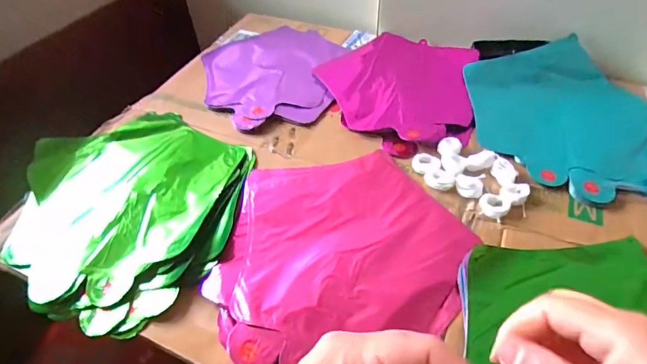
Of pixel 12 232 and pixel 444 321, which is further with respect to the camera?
pixel 12 232

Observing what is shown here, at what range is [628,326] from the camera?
18.7cm

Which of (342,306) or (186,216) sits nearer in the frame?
(342,306)

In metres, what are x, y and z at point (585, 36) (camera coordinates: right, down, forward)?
(0.436, -0.242, 0.677)

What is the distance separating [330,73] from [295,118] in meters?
0.118

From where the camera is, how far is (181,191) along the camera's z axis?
0.482 meters

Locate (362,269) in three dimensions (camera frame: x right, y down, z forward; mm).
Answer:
(37, 83, 390)

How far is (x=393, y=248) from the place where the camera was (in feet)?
1.333

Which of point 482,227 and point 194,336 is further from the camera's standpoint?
point 482,227

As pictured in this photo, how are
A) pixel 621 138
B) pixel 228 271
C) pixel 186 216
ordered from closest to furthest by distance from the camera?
pixel 228 271
pixel 186 216
pixel 621 138

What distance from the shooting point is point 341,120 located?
554 millimetres

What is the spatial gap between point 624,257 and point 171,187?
478 mm

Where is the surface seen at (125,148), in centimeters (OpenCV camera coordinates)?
(-24.5, -4.1, 50.3)

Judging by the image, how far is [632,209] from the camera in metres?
0.435

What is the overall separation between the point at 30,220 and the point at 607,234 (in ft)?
2.026

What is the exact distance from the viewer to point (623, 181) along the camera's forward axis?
45.2cm

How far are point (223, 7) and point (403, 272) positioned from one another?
0.870m

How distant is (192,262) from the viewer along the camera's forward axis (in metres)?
0.395

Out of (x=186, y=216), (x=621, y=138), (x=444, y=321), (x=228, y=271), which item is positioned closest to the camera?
(x=444, y=321)

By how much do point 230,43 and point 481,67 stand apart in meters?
0.428

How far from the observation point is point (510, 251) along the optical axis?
40.0 centimetres

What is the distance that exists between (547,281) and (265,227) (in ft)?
0.897

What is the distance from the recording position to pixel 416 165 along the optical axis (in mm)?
482
